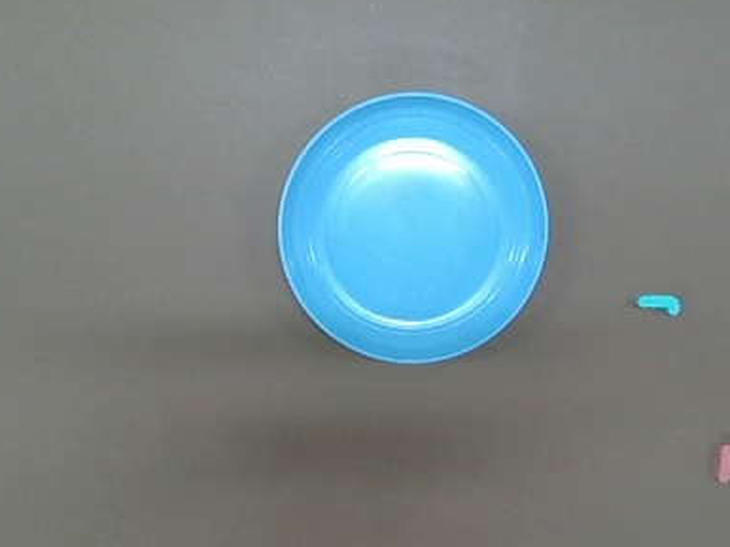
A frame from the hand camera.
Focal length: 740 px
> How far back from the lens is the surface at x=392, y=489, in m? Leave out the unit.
0.586
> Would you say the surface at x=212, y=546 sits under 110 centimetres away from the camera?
yes
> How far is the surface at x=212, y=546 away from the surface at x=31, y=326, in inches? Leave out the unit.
9.0
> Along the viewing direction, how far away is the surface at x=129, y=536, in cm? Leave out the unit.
59.1
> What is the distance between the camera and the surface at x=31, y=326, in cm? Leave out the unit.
57.1
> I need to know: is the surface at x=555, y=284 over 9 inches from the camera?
yes
